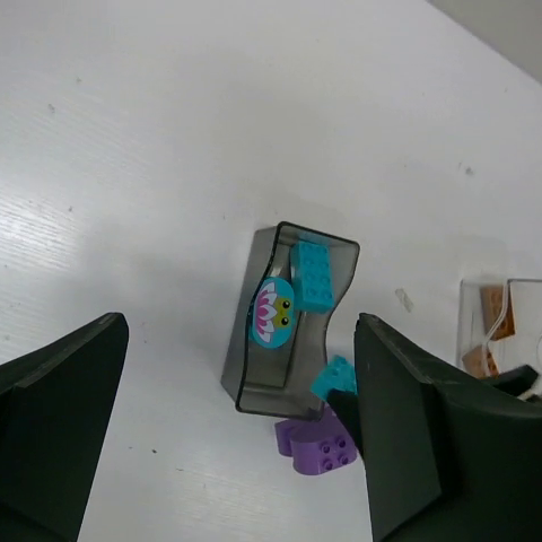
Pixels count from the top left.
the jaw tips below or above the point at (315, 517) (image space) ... above
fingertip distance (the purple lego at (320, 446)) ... 0.285 metres
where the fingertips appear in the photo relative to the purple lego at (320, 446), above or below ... above
